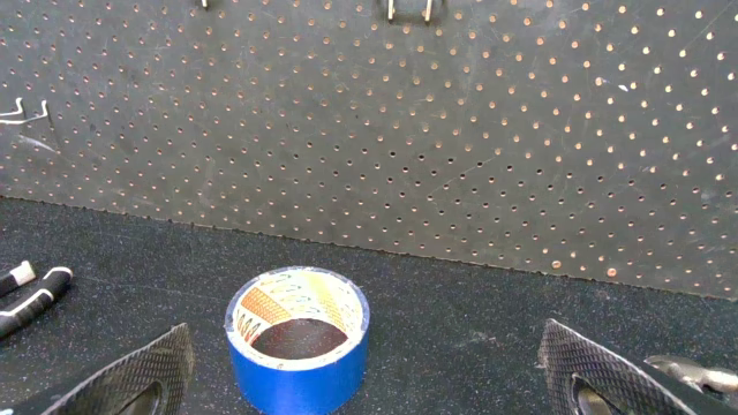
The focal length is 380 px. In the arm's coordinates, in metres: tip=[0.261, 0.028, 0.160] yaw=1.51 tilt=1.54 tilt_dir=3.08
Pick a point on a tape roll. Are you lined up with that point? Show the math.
Tape roll: pixel (308, 384)
Where the gripper would land if lowered straight down: below the picture
Gap right in the picture ≈ -0.027 m
Gap up in the picture ≈ 0.063 m
Picture right, in the arm's axes = (cos(yaw), sin(yaw)) = (cos(1.51), sin(1.51)) = (0.061, 0.998)
Picture up, in the arm's axes = (-sin(yaw), cos(yaw)) = (-0.998, 0.061)
Move = gap right × picture right + gap up × picture up = -0.027 × (0.061, 0.998) + 0.063 × (-0.998, 0.061) = (-0.065, -0.023) m
New position = tip + move = (0.261, 0.028) + (-0.065, -0.023) = (0.196, 0.005) m
Distance to move = √((-0.065)² + (-0.023)²) = 0.069 m
Lined up (within 0.02 m)? 0.069 ≥ 0.02, so no
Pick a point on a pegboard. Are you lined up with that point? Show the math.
Pegboard: pixel (501, 136)
Where the gripper would land if lowered straight down: below the picture
Gap right in the picture ≈ 0.110 m
Gap up in the picture ≈ 0.239 m
Picture right, in the arm's axes = (cos(yaw), sin(yaw)) = (cos(1.51), sin(1.51)) = (0.061, 0.998)
Picture up, in the arm's axes = (-sin(yaw), cos(yaw)) = (-0.998, 0.061)
Move = gap right × picture right + gap up × picture up = 0.110 × (0.061, 0.998) + 0.239 × (-0.998, 0.061) = (-0.232, 0.124) m
New position = tip + move = (0.261, 0.028) + (-0.232, 0.124) = (0.029, 0.152) m
Distance to move = √((-0.232)² + 0.124²) = 0.263 m
Lined up (within 0.02 m)? 0.263 ≥ 0.02, so no
